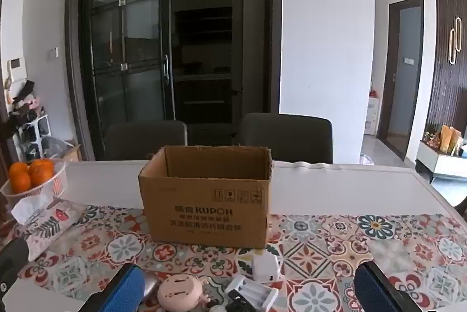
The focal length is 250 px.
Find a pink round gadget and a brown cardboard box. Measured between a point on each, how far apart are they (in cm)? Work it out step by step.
Pink round gadget: at (181, 292), depth ≈ 34.7 cm
Brown cardboard box: at (202, 195), depth ≈ 41.9 cm
Offset across the image ≈ 14.4 cm
Depth offset = 41.9 − 34.7 = 7.2 cm
Straight-line distance = √(offset across the image² + depth offset²) = √(14.4² + 7.2²) = 16.1 cm
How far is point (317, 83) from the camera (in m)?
1.446
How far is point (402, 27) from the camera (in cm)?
258.0
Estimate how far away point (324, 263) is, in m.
0.442
